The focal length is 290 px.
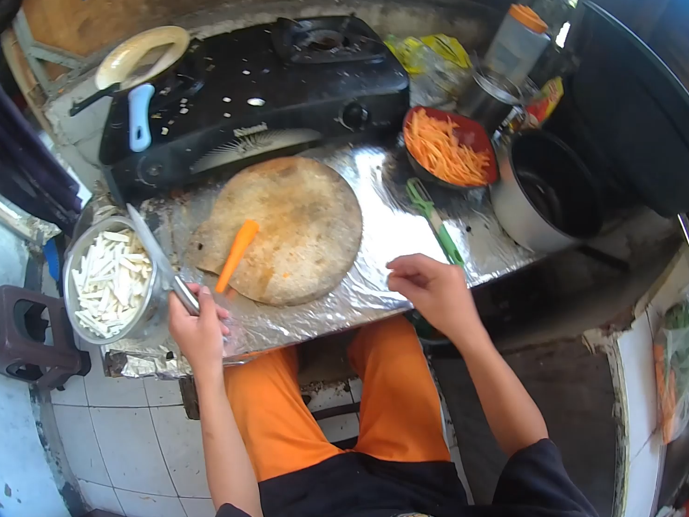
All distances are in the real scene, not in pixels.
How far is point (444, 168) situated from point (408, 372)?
0.35 metres

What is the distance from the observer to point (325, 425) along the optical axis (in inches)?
34.94

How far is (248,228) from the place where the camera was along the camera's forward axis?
0.40 meters

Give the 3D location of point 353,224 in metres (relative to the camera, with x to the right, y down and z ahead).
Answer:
(0.014, -0.051, 0.425)

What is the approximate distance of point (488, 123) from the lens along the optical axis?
0.55 metres

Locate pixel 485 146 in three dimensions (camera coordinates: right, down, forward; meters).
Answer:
(0.266, -0.213, 0.465)

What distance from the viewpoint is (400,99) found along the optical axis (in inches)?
17.78

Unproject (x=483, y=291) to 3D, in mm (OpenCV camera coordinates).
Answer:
(593, 143, 1109)

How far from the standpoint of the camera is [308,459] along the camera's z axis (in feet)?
1.21

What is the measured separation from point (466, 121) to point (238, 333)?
55.2cm

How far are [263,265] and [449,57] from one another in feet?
2.48

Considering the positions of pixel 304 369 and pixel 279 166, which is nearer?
pixel 279 166

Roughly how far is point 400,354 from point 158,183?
1.658 feet

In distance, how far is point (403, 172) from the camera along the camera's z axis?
0.50 metres

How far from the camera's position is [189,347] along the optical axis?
30.5 cm

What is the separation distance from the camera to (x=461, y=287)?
0.31 meters

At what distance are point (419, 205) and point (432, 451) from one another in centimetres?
41.2

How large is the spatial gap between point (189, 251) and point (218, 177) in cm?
14.5

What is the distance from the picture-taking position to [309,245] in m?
0.41

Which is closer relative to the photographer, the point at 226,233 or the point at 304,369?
the point at 226,233
